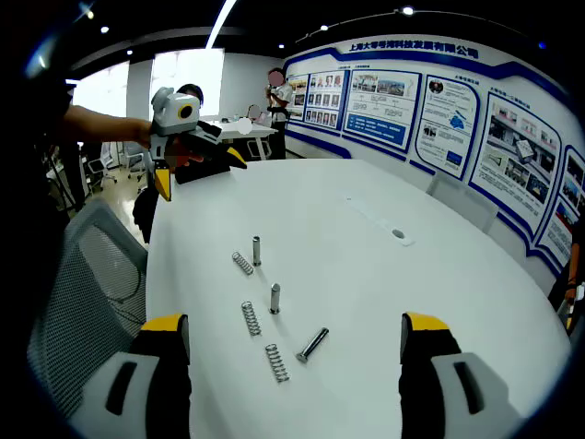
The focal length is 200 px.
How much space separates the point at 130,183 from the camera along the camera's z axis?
2455 millimetres

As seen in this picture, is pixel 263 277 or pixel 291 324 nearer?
pixel 291 324

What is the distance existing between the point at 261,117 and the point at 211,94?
2.102m

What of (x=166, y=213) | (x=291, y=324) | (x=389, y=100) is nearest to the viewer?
(x=291, y=324)

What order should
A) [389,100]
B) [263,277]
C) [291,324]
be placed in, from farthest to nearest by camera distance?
[389,100]
[263,277]
[291,324]

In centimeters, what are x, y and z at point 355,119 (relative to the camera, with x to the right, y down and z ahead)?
(93.4, -151.3, 254.4)

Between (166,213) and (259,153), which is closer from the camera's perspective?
(166,213)

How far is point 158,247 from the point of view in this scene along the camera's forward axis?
1.120 feet

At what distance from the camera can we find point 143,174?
8.793ft

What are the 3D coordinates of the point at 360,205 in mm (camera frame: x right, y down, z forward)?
(225, -48, 614)

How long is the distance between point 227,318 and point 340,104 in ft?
10.830

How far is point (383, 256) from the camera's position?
39.8 centimetres

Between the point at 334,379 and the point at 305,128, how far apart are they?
413.4 centimetres

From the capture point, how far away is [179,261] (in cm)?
32.2

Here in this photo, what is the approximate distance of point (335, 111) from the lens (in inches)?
112.00

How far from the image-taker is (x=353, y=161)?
1.169 metres

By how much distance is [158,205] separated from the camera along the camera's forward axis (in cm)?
48.8

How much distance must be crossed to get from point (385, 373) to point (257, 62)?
5384 mm

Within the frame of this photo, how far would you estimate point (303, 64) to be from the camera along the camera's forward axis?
3199 millimetres

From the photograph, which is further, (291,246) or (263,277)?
(291,246)

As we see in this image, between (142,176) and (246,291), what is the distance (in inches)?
143.98

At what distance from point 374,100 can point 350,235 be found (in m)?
2.563

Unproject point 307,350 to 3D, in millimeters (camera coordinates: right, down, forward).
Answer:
(18, 168, 210)
